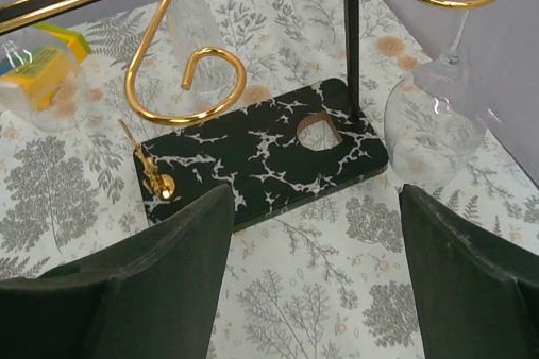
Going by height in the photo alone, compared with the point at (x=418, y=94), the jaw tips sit lower.
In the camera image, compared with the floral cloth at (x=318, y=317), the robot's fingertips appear higher.
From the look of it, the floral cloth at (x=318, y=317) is 0.39 m from the camera.
